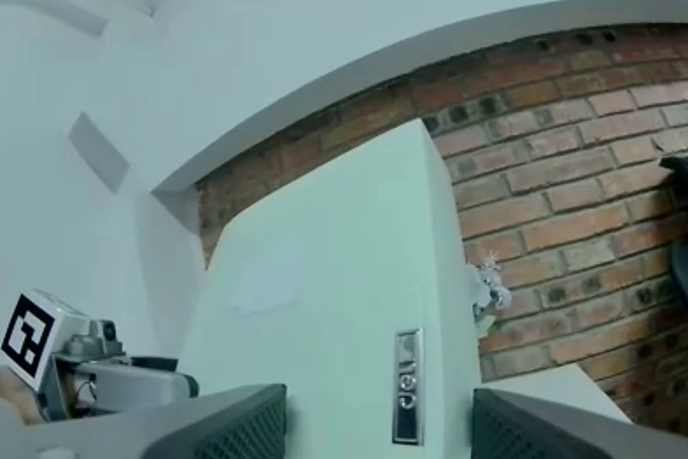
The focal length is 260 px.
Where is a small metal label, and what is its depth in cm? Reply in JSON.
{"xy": [405, 388], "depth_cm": 8.2}
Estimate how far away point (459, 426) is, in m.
0.079
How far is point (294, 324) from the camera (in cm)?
11.6
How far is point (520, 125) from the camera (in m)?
0.471
